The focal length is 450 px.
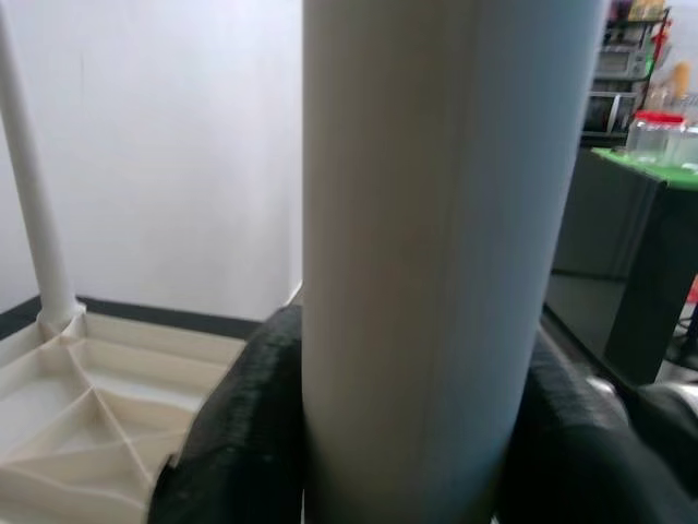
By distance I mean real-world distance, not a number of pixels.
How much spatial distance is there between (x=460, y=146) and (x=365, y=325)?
0.024 meters

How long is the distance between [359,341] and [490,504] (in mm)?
32

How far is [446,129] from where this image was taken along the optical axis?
0.052 metres

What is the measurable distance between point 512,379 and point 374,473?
0.071ft

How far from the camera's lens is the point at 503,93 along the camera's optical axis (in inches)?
2.04

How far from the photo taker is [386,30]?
0.166ft

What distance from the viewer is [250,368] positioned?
0.065 m

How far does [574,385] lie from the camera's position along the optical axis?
0.202 ft

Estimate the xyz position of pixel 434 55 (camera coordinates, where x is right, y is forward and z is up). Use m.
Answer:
(0.009, 0.050, 0.023)

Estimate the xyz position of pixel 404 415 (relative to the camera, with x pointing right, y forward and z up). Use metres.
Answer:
(0.006, 0.055, -0.019)

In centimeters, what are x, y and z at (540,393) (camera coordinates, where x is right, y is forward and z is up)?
(2.6, 6.1, -1.8)

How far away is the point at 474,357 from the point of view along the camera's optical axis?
5.3 centimetres

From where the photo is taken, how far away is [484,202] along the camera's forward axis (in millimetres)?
55

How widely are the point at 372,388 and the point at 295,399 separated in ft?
0.044

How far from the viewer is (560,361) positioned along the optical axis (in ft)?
0.219

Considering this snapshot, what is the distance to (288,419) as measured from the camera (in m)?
0.060

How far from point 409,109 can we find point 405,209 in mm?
12
